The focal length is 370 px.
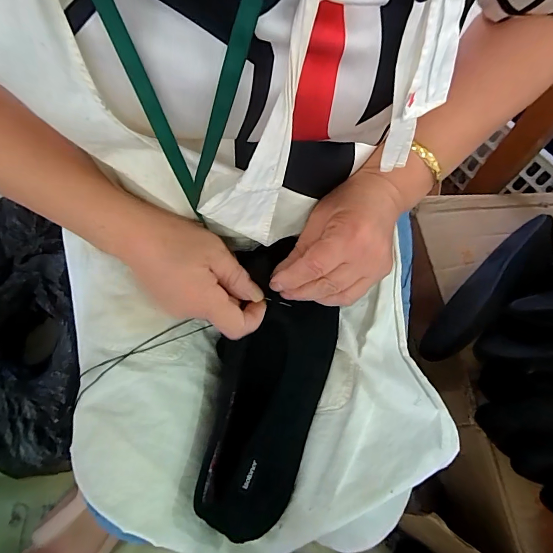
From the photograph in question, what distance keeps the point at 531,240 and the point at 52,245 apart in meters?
0.688

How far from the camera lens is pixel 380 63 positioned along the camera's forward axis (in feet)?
0.597

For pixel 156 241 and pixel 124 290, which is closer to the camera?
pixel 156 241

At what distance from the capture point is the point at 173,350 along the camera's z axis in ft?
1.075

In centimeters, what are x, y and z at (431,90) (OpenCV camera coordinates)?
(8.1, -9.7, 19.6)

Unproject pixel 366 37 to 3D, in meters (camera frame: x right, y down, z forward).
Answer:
(0.041, -0.110, 0.173)

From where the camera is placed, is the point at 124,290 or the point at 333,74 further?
the point at 124,290

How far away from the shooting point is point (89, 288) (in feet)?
1.198

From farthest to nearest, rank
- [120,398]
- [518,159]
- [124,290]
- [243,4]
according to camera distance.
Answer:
[518,159] → [124,290] → [120,398] → [243,4]

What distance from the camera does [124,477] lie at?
27.8 centimetres

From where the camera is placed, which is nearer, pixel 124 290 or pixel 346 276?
pixel 346 276

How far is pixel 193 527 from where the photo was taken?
291mm

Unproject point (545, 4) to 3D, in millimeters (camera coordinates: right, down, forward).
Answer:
(175, -176, 244)

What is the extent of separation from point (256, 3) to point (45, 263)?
0.531 metres

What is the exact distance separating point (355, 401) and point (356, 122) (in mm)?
215

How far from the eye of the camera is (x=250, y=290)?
0.316 m

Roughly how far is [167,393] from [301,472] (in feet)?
0.431

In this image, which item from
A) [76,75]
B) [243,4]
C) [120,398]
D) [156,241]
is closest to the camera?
[243,4]

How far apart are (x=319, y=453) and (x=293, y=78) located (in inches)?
10.84

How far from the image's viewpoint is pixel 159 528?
27.0 centimetres

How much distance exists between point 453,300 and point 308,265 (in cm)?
33.6

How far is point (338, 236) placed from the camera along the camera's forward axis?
0.911 feet

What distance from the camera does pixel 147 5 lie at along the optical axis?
0.170 meters
